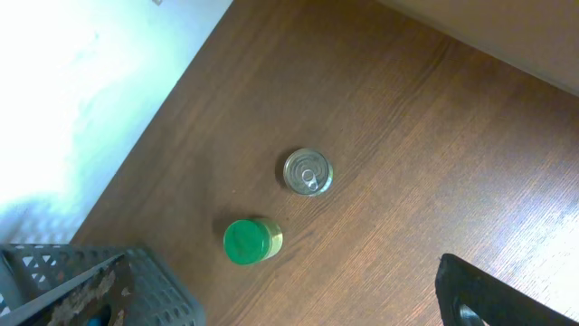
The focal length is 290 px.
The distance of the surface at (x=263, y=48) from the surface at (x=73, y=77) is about 323 mm.
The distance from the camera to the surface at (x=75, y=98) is 487 mm.
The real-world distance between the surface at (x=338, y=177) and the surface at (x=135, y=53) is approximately 418 mm.
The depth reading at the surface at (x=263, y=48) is 562 mm.
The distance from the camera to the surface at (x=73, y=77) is 466 mm.
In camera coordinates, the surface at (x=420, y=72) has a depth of 460 mm.
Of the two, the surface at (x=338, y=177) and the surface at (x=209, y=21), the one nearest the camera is the surface at (x=338, y=177).
